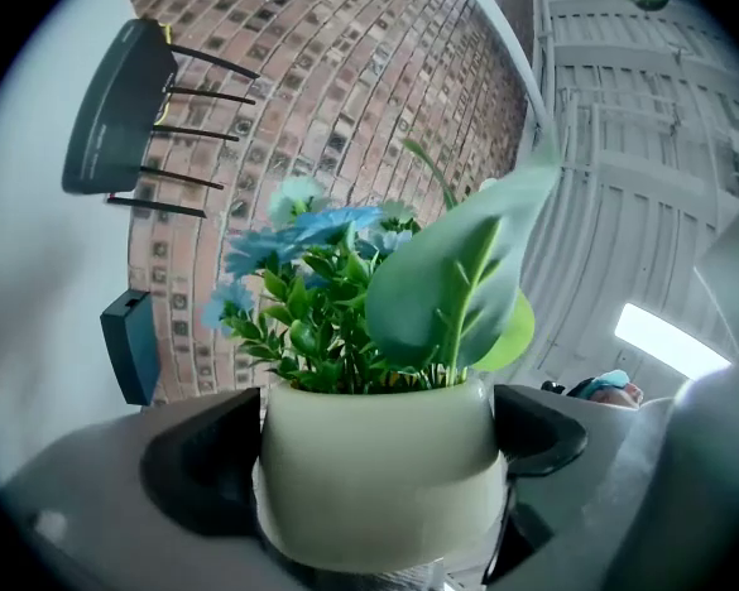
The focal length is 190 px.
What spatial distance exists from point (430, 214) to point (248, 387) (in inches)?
37.93

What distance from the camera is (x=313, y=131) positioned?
15.98 inches

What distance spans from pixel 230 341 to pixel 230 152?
0.504m

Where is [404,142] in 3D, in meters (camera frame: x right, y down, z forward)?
(0.112, -0.524, 0.541)

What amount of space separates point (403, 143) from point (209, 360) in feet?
3.073

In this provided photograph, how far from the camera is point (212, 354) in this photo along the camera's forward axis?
477mm

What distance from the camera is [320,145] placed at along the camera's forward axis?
16.99 inches

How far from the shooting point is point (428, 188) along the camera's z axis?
0.684 meters

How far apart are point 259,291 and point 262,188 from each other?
27.0cm

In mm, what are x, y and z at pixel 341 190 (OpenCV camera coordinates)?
(-84, -307, 517)

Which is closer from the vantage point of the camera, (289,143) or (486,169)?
(289,143)

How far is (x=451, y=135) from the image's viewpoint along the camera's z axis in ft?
2.065

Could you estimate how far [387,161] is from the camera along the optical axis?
0.549 meters

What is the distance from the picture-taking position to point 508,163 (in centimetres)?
93.2

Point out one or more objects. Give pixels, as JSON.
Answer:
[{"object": "flower pot", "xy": [379, 479]}]

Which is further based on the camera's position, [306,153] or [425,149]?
[425,149]

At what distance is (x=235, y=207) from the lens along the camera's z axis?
39.1 centimetres

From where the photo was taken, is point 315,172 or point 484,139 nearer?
point 315,172
